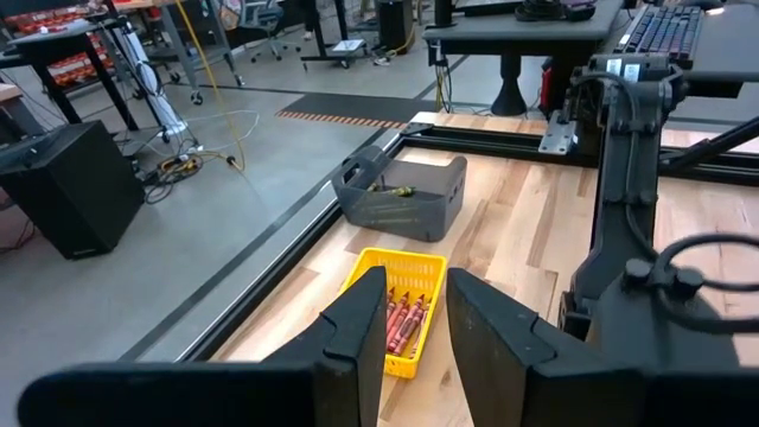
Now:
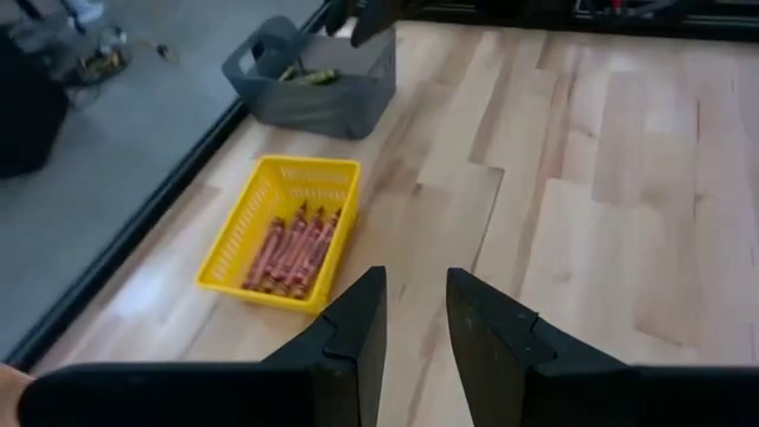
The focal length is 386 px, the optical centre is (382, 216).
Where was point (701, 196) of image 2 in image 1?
[731, 304]
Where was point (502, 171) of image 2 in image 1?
[556, 273]
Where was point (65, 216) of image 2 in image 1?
[122, 297]
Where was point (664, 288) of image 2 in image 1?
hidden
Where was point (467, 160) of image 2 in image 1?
[526, 264]
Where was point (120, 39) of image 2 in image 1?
[197, 150]
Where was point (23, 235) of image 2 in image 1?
[80, 311]
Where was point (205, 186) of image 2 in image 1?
[306, 269]
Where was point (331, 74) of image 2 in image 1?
[408, 190]
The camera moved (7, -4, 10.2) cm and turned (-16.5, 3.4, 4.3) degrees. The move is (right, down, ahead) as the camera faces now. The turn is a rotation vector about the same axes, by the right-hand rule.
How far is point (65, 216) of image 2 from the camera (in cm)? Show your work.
Same point in image 1: (122, 297)
Lens distortion: small
With the camera's turn undone = (122, 297) rotated by (16.5, -3.4, -4.3) degrees = (98, 206)
Parallax in x = 98 - 65 = 33 px
Pixels from centre = 98 - 382 = -284 px
Depth = (focal length * move right - pixels from centre * move ahead) / parallax = (386 * 7 - (-284) * 10.2) / 33 = (2702 - (-2896.8)) / 33 = 5598.8 / 33 = 169.7 cm
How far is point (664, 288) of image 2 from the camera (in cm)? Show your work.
Same point in image 1: hidden, so can't triangulate
Depth: about 31.9 cm
